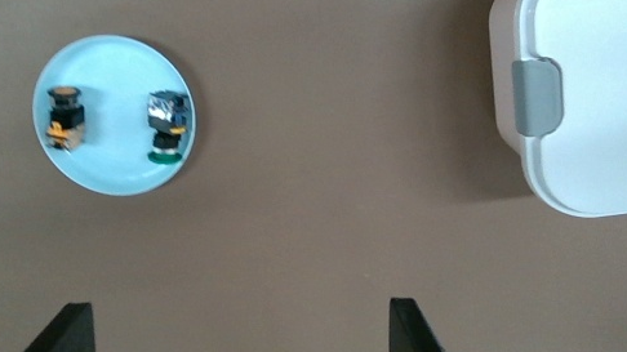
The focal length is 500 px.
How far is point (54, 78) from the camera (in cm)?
57.0
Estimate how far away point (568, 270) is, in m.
0.613
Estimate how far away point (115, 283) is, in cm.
63.6
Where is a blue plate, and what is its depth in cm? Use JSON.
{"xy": [115, 70], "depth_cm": 57.2}
